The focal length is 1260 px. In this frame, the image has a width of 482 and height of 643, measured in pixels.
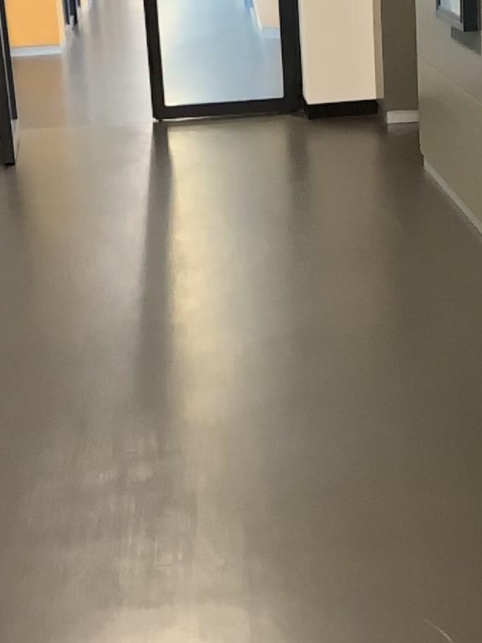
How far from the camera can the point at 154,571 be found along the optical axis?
9.77 ft

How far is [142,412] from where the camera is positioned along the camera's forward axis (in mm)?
3776

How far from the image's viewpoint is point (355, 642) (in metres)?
2.68

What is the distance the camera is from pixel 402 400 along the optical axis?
374 cm

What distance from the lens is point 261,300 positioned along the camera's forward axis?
4.63m

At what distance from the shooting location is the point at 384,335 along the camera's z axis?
4.23 m

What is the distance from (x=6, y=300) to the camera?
15.7ft

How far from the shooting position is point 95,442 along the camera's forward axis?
3614 millimetres
